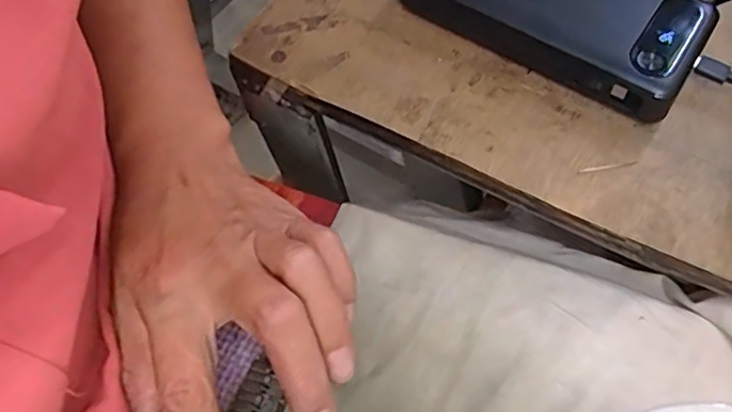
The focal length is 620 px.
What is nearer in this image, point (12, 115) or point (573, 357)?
point (12, 115)

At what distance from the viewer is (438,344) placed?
0.277m

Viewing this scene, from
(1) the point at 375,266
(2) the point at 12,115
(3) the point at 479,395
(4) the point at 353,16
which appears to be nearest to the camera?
(2) the point at 12,115

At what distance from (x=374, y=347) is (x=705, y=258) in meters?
0.149

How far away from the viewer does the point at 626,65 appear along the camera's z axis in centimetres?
27.0

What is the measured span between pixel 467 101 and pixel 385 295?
0.335 ft

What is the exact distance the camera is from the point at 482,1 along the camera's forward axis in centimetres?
30.6

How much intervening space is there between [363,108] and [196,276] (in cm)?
11.2

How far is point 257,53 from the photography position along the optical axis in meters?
0.335

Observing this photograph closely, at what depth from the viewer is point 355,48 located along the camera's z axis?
0.332 metres

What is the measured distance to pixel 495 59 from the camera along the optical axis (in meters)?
0.314

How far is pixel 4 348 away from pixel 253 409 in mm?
89

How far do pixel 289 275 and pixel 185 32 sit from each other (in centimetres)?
16.3

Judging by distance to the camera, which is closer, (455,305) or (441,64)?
(455,305)

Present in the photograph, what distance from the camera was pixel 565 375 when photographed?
0.263 meters

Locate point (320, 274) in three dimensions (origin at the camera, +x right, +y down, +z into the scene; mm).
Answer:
(-16, 25, 243)

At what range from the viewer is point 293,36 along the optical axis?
0.339 metres

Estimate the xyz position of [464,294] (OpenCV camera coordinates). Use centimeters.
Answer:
(4.7, 4.0, 28.7)

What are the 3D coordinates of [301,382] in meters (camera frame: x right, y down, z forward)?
(-0.020, 0.060, 0.228)

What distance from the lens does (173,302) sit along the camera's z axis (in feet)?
0.813

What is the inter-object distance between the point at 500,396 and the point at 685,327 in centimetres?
9.4

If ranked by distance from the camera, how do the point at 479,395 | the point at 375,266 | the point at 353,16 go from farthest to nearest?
the point at 353,16, the point at 375,266, the point at 479,395
